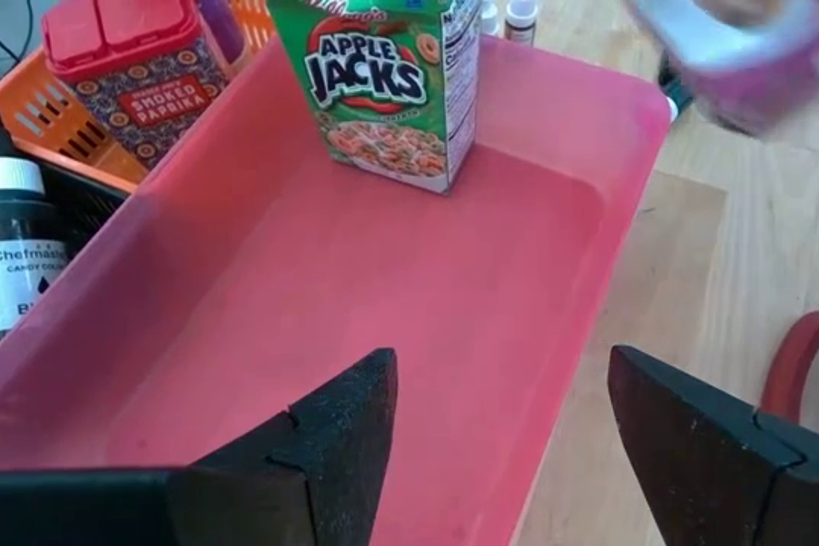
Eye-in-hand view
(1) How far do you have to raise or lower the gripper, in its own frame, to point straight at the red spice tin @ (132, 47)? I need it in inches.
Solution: It's 3.1 inches up.
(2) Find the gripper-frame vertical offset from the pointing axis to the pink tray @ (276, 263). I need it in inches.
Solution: It's 0.9 inches down in the gripper's frame.
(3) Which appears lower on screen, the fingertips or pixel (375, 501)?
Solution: Pixel (375, 501) is lower in the photo.
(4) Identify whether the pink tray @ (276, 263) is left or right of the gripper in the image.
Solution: Should be left.
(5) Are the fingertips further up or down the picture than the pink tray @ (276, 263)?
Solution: The fingertips are further down in the picture.
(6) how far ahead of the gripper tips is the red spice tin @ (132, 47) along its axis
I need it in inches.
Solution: 5.3 inches along the approach axis.
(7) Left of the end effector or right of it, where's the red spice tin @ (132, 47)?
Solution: I'm going with left.
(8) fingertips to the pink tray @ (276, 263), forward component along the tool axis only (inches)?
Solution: Around 5.7 inches to go.
